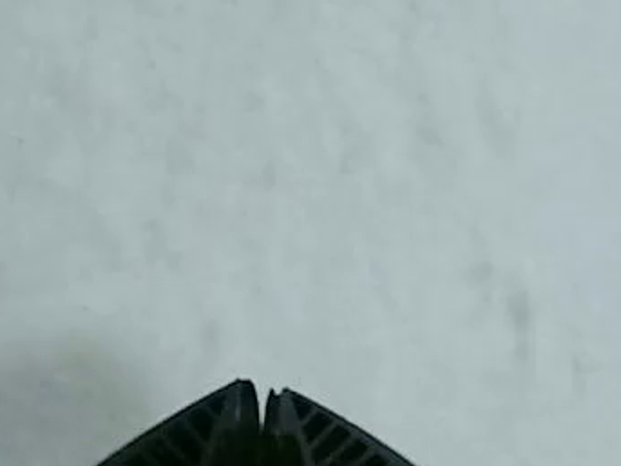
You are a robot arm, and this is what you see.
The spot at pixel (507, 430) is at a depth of 18.6 cm.
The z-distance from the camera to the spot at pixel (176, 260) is 17.3 cm.
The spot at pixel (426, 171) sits 19.6 cm from the camera.
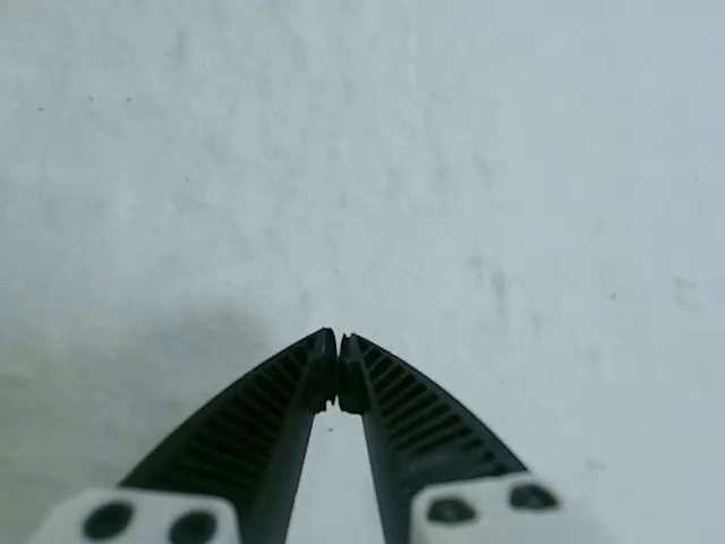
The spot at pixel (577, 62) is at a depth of 22.7 cm.
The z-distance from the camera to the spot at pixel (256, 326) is 16.5 cm.
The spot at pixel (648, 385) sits 20.9 cm from the camera.
